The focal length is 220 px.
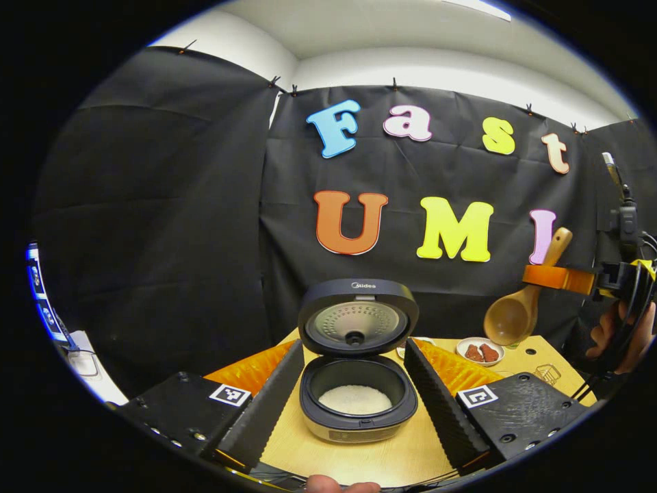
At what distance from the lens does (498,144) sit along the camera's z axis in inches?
25.57

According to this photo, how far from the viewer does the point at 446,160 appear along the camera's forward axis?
75.1 cm

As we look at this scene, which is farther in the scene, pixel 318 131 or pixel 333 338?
pixel 318 131

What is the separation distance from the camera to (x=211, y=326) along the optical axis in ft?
2.432

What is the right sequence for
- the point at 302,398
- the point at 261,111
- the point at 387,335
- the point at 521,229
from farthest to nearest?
the point at 261,111 > the point at 521,229 > the point at 387,335 > the point at 302,398

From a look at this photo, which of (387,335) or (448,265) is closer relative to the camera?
(387,335)

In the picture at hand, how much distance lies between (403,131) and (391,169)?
21.5cm

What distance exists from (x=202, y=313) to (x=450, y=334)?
3.318 feet

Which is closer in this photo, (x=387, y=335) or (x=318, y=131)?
(x=387, y=335)

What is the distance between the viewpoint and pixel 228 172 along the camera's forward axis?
2.549 feet

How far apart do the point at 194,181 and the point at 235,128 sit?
32.0cm

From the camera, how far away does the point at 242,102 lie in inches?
28.21

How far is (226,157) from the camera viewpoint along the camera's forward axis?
2.443 ft

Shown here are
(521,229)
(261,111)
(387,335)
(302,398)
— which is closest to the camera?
(302,398)

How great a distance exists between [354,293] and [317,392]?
0.968 ft

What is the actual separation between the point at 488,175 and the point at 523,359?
0.828m

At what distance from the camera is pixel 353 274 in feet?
2.936

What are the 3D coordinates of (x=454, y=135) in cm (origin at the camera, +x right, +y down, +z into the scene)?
(52.4, -55.9, 72.2)

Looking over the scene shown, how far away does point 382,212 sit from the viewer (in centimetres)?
85.9

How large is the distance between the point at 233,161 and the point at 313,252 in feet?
1.835

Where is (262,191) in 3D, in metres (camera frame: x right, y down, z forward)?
(-0.312, -0.286, 0.955)

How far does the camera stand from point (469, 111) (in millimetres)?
672

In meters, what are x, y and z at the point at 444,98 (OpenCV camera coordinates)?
(0.514, -0.816, 0.704)
